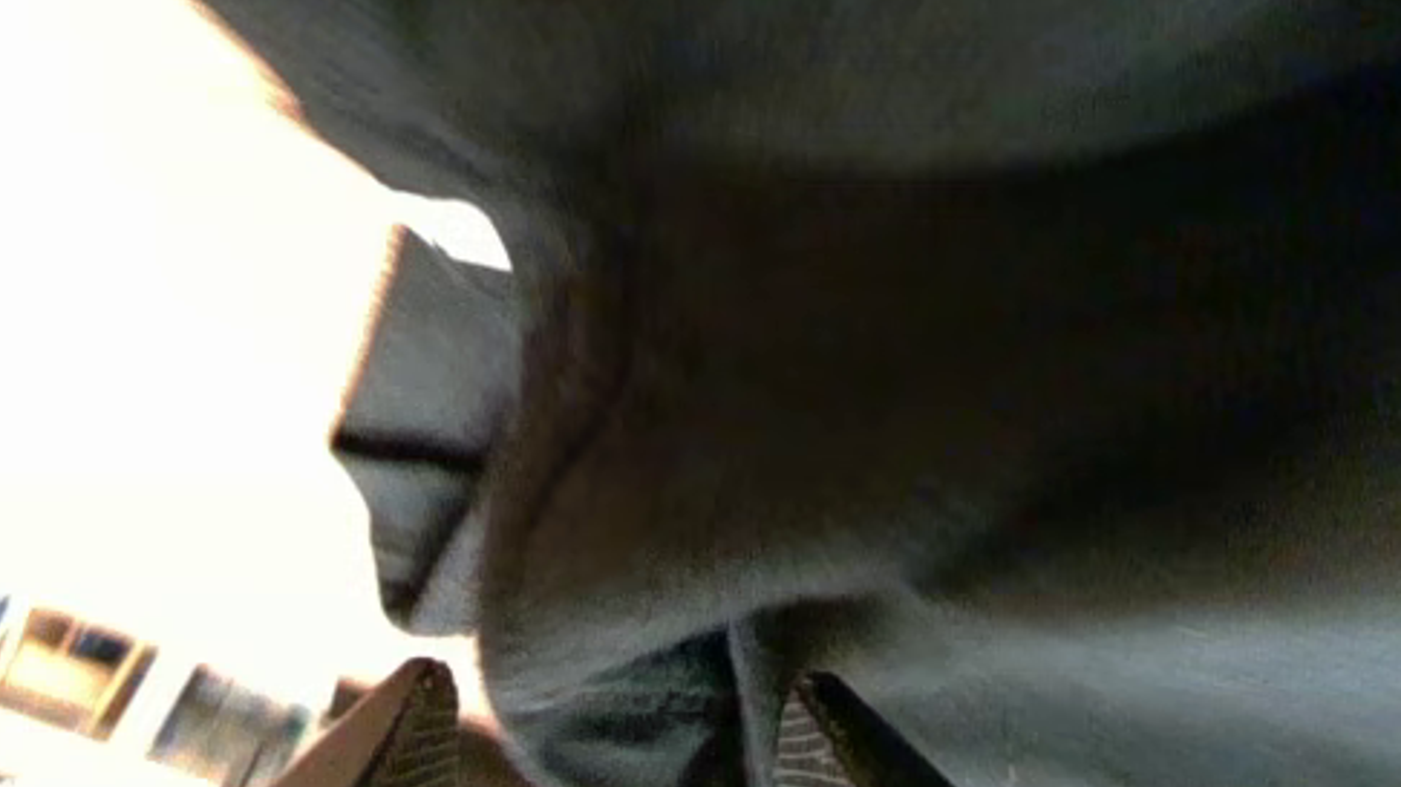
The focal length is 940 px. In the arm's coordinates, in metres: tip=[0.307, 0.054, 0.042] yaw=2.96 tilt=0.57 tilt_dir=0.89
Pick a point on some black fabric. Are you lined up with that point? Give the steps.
Black fabric: pixel (998, 162)
Going straight down, the gripper lands at: (729, 350)
Offset right in the image ≈ 0.022 m
Offset up in the image ≈ 0.039 m
Image right, in the arm's axes = (cos(yaw), sin(yaw)) = (cos(2.96), sin(2.96)) = (-0.984, 0.181)
Image up, in the arm's axes = (-sin(yaw), cos(yaw)) = (-0.181, -0.984)
Move = offset right * image right + offset up * image up = 0.022 * (-0.984, 0.181) + 0.039 * (-0.181, -0.984) = (-0.029, -0.034) m
Target = tip + move = (0.307, 0.054) + (-0.029, -0.034) = (0.278, 0.020) m
Distance to move = sqrt((-0.029)^2 + (-0.034)^2) = 0.045 m
Lined up (within 0.02 m)? 0.045 >= 0.02, so no
